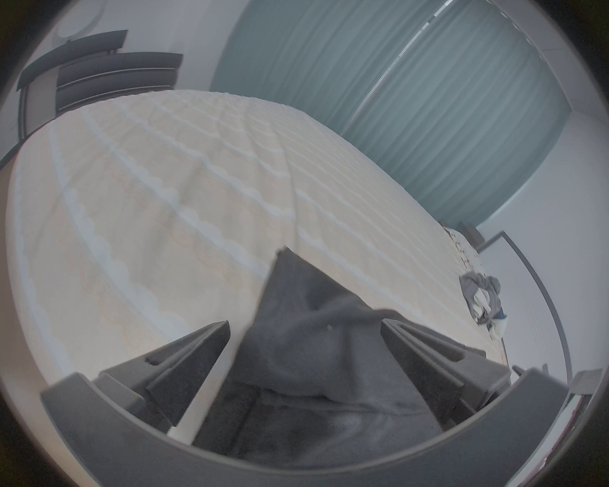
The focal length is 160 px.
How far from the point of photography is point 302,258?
164mm

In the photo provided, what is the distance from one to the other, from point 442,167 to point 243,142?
1683 millimetres

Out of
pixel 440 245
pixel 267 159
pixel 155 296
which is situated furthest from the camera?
pixel 440 245

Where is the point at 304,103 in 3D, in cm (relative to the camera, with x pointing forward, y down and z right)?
(120.7, -127.0, 0.5)

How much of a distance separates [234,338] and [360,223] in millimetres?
263

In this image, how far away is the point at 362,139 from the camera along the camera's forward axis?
1.256 meters

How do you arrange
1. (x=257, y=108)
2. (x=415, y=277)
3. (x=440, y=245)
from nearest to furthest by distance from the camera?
1. (x=415, y=277)
2. (x=257, y=108)
3. (x=440, y=245)

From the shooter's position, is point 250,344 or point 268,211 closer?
point 250,344

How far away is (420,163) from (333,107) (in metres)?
0.909

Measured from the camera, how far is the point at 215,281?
11.2 cm

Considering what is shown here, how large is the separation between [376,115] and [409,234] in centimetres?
127.7

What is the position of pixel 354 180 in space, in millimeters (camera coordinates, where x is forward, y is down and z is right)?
(440, -181, 142)

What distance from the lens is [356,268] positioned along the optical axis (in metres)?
0.206

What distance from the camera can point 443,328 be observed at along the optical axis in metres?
0.242

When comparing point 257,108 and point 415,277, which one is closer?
point 415,277

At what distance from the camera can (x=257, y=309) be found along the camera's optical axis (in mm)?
116

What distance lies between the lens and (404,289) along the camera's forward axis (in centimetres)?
23.8

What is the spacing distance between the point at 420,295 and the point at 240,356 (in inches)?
12.20

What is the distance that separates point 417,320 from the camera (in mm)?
211

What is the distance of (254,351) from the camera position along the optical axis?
0.095 metres

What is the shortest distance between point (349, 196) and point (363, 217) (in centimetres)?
6.0

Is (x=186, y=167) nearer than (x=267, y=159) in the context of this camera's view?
Yes

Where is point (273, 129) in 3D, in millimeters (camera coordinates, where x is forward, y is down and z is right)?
(373, -296, -80)
